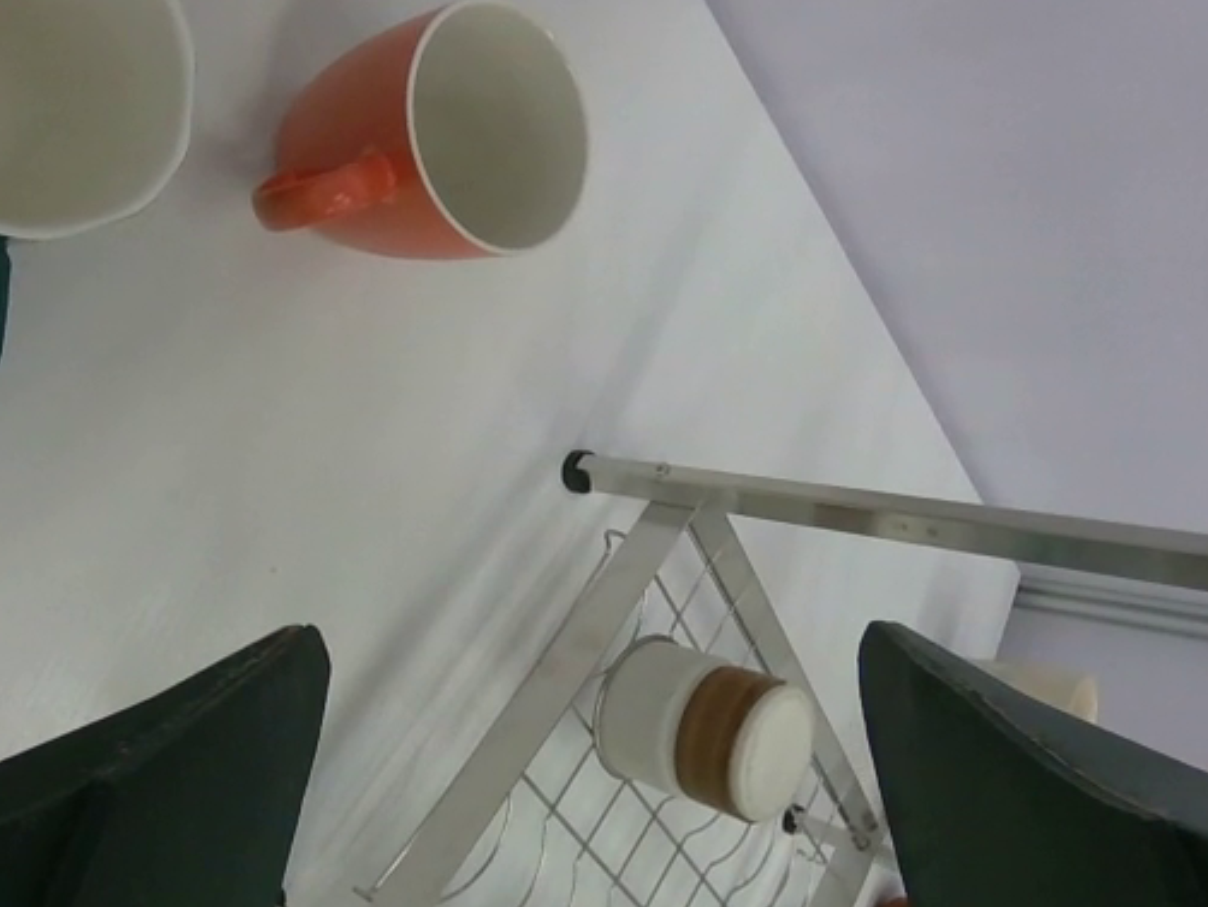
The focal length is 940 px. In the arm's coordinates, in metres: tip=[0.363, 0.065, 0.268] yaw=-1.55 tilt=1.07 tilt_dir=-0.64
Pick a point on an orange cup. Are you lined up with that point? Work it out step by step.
Orange cup: pixel (477, 83)
Going straight down, the gripper lands at: (50, 534)
Offset right in the picture ≈ 0.127 m
Offset up in the picture ≈ 0.160 m
Picture right, in the arm's axes = (cos(yaw), sin(yaw)) = (cos(-1.55), sin(-1.55)) = (0.021, -1.000)
Picture up, in the arm's axes = (-sin(yaw), cos(yaw)) = (1.000, 0.021)
Move = offset right × picture right + offset up × picture up = 0.127 × (0.021, -1.000) + 0.160 × (1.000, 0.021) = (0.163, -0.124) m
Target = tip + move = (0.363, 0.065) + (0.163, -0.124) = (0.526, -0.059) m
Distance to move = √(0.163² + (-0.124)²) = 0.205 m
Lined up (within 0.02 m)? 0.205 ≥ 0.02, so no
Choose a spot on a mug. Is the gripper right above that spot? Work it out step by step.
Mug: pixel (691, 725)
Going straight down, the gripper lands at: (50, 534)
Offset right in the picture ≈ 0.231 m
Offset up in the picture ≈ -0.101 m
Picture right, in the arm's axes = (cos(yaw), sin(yaw)) = (cos(-1.55), sin(-1.55)) = (0.021, -1.000)
Picture up, in the arm's axes = (-sin(yaw), cos(yaw)) = (1.000, 0.021)
Move = offset right × picture right + offset up × picture up = 0.231 × (0.021, -1.000) + (-0.101) × (1.000, 0.021) = (-0.096, -0.233) m
Target = tip + move = (0.363, 0.065) + (-0.096, -0.233) = (0.267, -0.168) m
Distance to move = √((-0.096)² + (-0.233)²) = 0.252 m
Lined up (within 0.02 m)? 0.252 ≥ 0.02, so no
